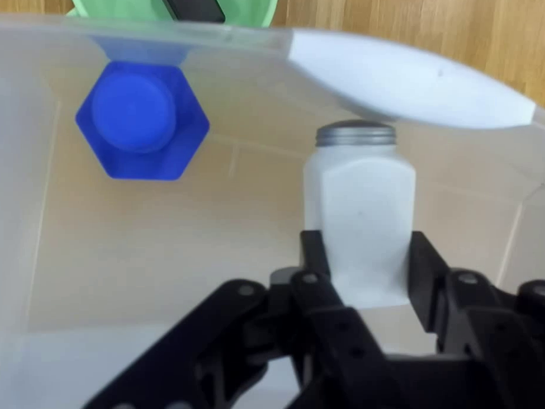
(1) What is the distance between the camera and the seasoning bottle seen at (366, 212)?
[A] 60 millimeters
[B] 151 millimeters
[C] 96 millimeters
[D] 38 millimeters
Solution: [B]
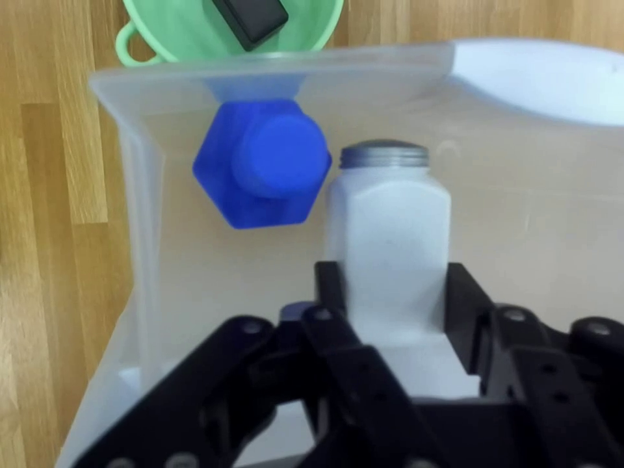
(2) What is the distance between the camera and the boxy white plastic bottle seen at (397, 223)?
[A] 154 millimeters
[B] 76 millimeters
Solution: [A]
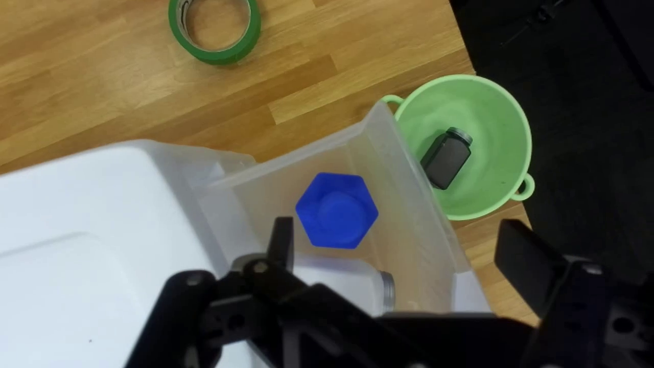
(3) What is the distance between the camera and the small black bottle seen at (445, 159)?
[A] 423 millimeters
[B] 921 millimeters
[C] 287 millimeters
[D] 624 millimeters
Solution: [A]
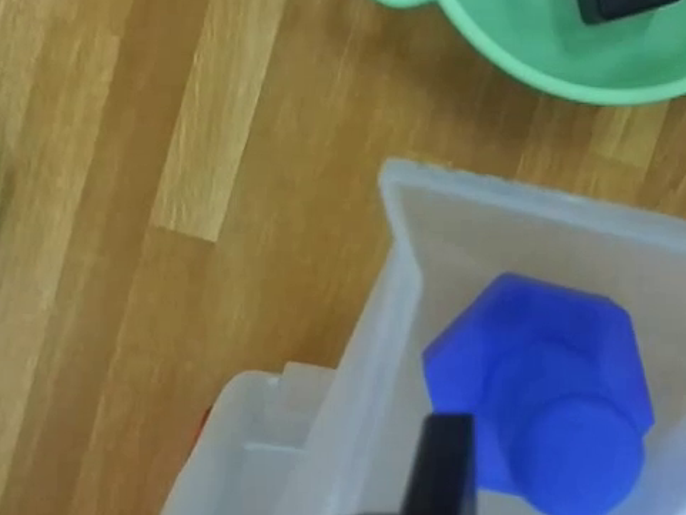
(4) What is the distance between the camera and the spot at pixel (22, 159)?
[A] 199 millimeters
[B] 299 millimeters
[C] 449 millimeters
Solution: [C]
